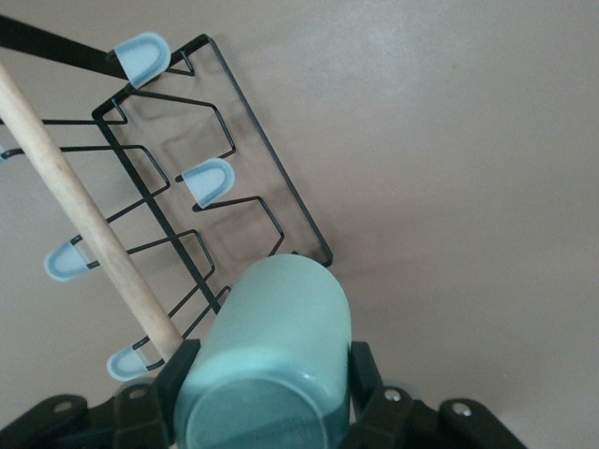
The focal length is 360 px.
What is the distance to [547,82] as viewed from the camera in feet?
0.933

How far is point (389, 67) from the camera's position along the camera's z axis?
29.7 cm

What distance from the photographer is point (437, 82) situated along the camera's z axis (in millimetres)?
295

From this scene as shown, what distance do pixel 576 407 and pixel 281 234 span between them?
0.330 m

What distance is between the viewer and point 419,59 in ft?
0.960

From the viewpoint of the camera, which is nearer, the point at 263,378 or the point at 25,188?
the point at 263,378

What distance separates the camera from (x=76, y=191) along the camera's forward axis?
17.6cm

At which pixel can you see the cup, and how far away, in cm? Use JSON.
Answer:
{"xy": [271, 359], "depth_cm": 11.0}

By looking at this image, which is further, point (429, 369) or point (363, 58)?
point (429, 369)

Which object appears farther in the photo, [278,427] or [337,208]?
[337,208]

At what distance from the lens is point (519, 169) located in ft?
0.993

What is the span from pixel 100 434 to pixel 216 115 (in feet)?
0.899

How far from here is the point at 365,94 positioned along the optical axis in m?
0.305

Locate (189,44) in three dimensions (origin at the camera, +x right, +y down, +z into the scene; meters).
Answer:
(-0.097, -0.157, 0.311)

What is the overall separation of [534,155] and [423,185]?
92mm

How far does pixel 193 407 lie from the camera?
0.111 metres

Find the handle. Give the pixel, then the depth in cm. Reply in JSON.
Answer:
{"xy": [89, 221], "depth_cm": 17.7}

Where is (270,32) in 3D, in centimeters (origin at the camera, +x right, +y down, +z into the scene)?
(-2.7, -16.3, 30.2)

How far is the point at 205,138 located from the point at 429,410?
0.289 meters
